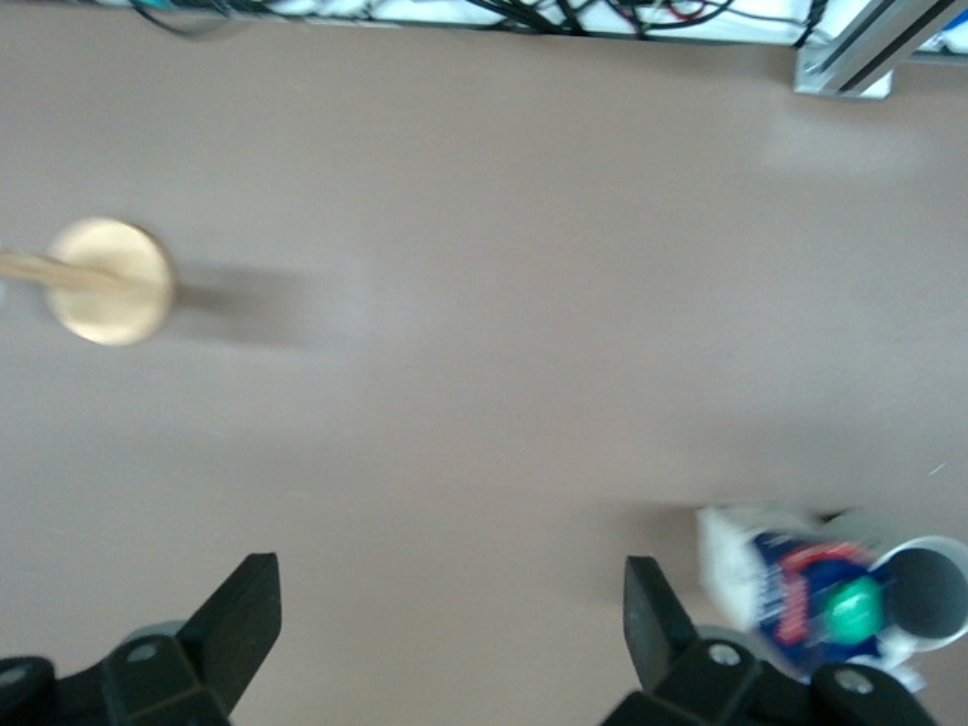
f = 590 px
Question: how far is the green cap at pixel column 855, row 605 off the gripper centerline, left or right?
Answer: right 23.7 centimetres

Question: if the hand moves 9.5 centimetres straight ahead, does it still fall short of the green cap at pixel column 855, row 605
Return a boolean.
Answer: true

